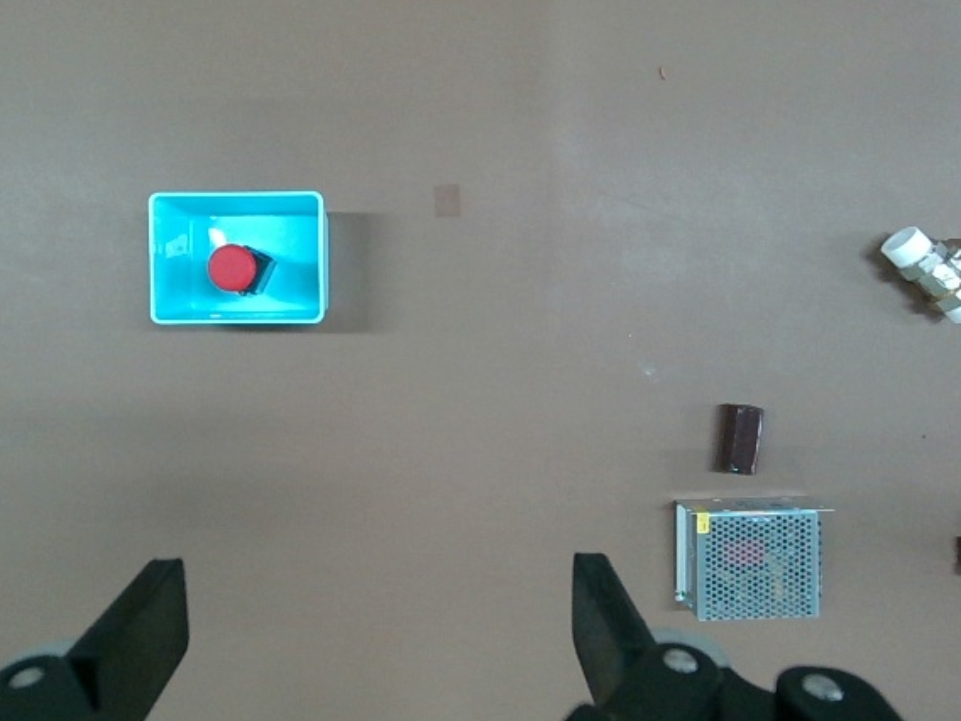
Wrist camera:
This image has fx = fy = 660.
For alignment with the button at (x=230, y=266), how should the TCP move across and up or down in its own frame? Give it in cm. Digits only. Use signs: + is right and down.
-14.7, -7.6

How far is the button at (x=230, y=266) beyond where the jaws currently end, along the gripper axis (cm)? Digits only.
37.4

